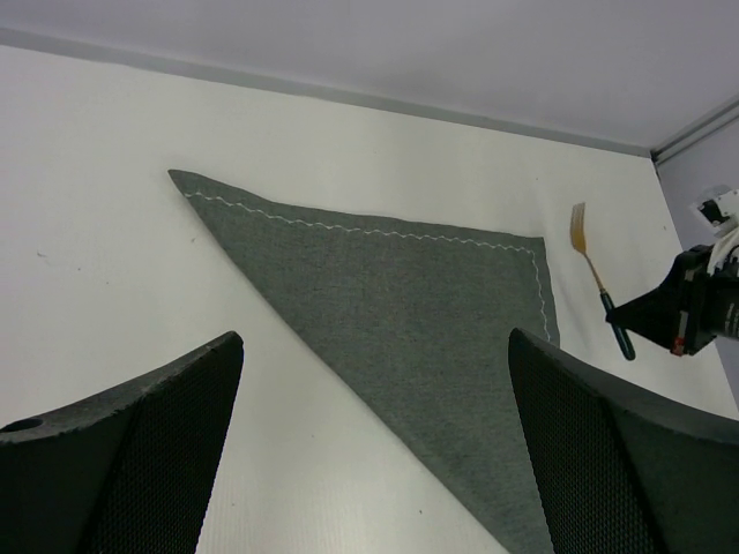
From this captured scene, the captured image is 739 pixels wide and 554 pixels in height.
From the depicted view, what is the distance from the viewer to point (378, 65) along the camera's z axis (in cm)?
58.0

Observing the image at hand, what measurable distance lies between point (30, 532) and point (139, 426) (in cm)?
2.4

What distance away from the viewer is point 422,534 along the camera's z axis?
17.72 inches

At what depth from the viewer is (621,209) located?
74.1 cm

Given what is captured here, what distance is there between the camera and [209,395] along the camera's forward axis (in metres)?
0.119

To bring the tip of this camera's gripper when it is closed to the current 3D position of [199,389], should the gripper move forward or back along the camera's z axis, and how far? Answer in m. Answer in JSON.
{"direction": "back", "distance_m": 0.037}

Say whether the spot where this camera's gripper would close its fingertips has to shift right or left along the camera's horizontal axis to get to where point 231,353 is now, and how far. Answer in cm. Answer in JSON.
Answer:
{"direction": "left", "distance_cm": 4.2}

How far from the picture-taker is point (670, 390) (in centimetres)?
64.8

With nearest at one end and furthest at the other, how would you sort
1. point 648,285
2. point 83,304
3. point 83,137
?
point 83,304, point 83,137, point 648,285

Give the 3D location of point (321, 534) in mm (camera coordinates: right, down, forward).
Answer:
(-50, 236, 416)

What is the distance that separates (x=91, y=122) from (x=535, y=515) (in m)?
0.634

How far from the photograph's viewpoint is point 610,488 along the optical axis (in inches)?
3.28

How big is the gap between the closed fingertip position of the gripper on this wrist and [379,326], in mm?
358

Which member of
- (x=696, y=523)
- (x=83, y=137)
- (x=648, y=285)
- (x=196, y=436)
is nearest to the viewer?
(x=696, y=523)

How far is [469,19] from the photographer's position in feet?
1.736

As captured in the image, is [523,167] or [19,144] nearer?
[19,144]

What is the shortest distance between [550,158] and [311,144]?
1.275 ft

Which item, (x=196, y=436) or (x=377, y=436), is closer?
(x=196, y=436)

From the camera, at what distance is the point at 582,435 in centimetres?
9.4

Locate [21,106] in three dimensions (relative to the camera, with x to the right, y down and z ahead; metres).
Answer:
(-0.347, -0.170, 0.439)

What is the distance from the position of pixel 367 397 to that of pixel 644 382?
420 mm

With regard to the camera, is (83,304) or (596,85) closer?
(83,304)

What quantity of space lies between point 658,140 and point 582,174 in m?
0.241

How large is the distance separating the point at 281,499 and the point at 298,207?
302mm

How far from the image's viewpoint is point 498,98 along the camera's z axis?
2.195 ft

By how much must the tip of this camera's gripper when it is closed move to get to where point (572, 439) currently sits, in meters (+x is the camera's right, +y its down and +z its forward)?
(0.045, 0.017, -0.050)

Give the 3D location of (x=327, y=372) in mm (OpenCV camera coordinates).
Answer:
(-50, 95, 467)
